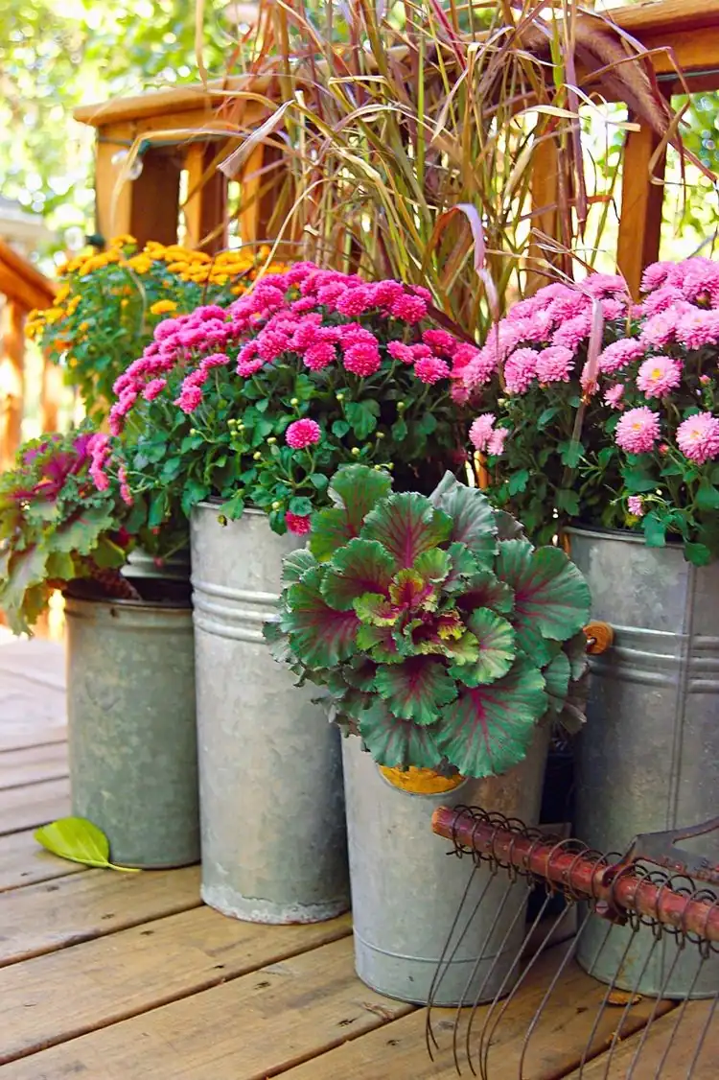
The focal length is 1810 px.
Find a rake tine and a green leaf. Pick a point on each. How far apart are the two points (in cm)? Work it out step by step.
Rake tine: pixel (444, 953), depth ≈ 169.7 cm
Green leaf: pixel (494, 722), depth ≈ 162.3 cm
Offset in the image plane ≈ 22.8 cm
Depth offset = 169.7 − 162.3 = 7.4 cm
Straight-line distance = √(offset in the image plane² + depth offset²) = √(22.8² + 7.4²) = 24.0 cm
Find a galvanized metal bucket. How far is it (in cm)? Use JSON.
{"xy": [259, 739], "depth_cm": 190.9}
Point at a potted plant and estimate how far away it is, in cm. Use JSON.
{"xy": [254, 506], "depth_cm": 186.3}
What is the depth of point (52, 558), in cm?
199.8
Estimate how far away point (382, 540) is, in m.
1.668
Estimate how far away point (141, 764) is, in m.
2.047
